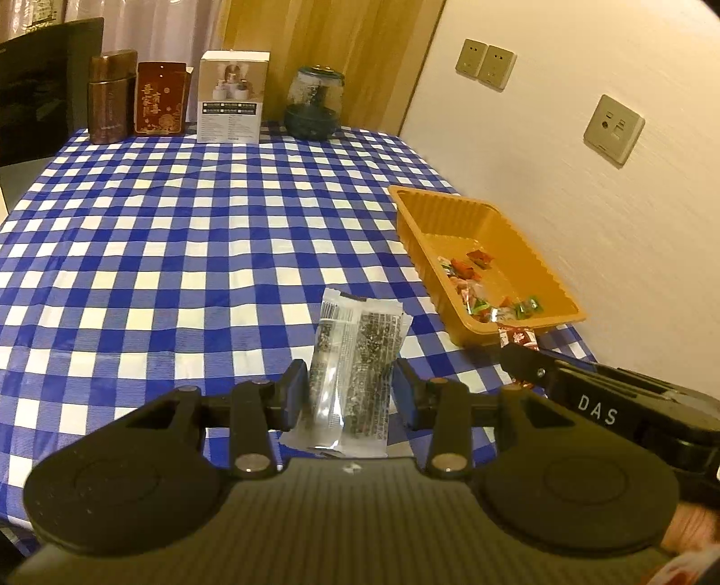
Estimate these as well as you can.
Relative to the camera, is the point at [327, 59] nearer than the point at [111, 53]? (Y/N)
N.
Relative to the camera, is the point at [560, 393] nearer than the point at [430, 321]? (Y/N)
Y.
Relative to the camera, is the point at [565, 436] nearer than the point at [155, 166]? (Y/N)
Y.
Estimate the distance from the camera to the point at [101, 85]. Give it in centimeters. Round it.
~43 cm.
